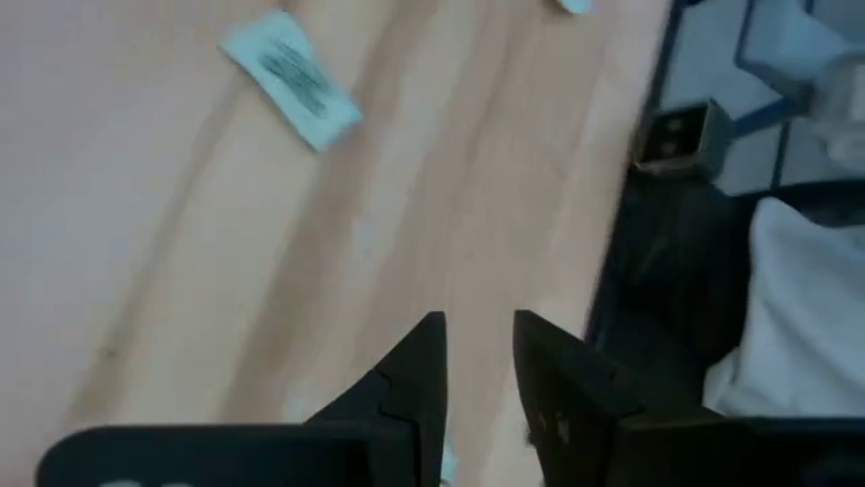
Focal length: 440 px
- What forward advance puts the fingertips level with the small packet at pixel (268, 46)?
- 10.4 cm or so.
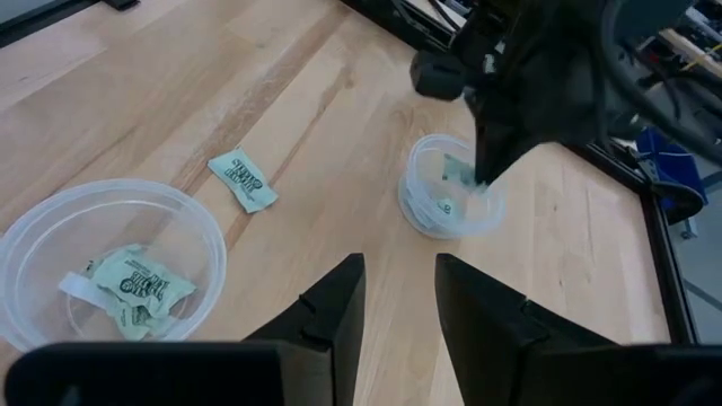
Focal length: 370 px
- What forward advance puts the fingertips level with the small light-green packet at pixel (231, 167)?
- 20.4 cm or so.
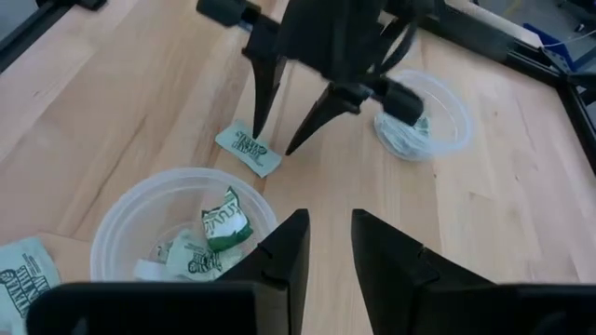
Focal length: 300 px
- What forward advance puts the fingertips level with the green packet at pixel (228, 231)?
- 8.5 cm or so.
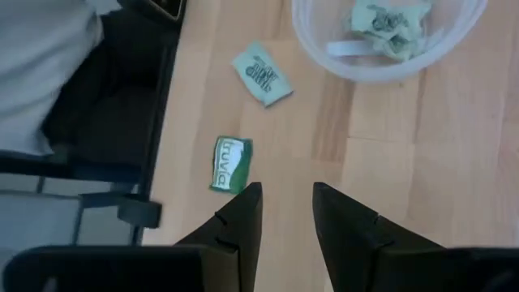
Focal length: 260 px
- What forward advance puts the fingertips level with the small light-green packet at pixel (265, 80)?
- 14.1 cm or so.
